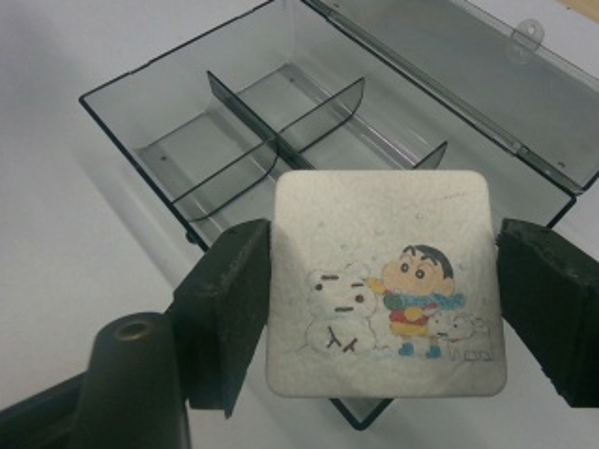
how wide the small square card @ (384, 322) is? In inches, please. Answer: 2.0
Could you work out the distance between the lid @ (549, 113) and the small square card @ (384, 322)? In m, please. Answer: 0.209
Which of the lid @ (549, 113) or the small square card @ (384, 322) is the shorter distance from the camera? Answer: small square card
